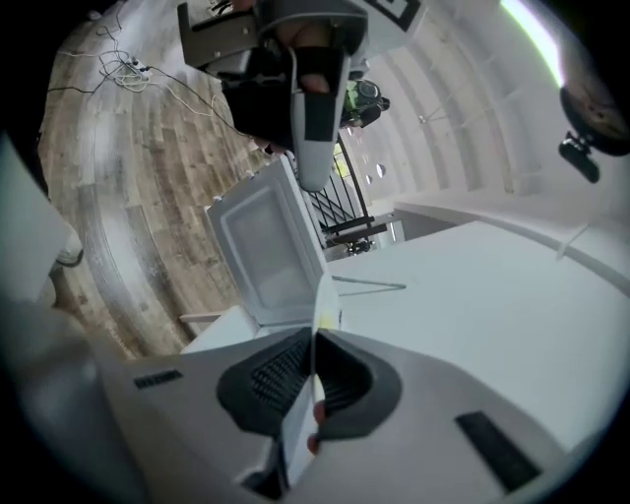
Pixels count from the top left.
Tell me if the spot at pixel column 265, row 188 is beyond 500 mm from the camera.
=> No.
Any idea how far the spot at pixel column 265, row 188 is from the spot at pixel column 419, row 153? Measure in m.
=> Approximately 5.411 m.
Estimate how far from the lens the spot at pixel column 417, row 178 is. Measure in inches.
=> Approximately 162.1 in.
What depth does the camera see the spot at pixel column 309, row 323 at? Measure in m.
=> Approximately 0.328 m.
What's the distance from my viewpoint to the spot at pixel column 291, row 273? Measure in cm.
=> Approximately 31.6 cm.
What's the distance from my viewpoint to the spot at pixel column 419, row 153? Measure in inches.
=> Approximately 136.3 in.
